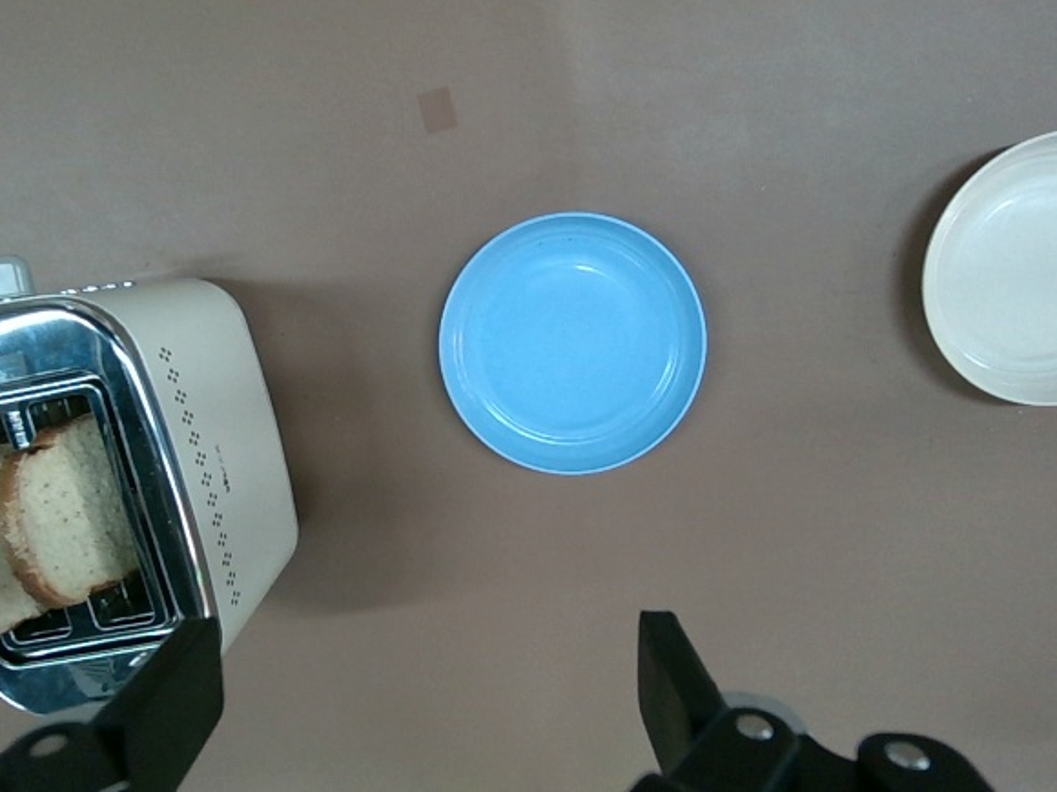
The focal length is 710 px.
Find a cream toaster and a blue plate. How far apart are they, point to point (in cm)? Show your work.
Cream toaster: pixel (212, 448), depth: about 44.0 cm
Blue plate: pixel (576, 339), depth: about 54.2 cm
Gap in the image plane: about 25.2 cm
Depth gap = 54.2 - 44.0 = 10.2 cm
Total distance = sqrt(gap in the image plane^2 + depth gap^2) = sqrt(25.2^2 + 10.2^2) = 27.2 cm
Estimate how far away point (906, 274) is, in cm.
53.0
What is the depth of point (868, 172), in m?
0.518
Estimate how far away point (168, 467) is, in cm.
39.7
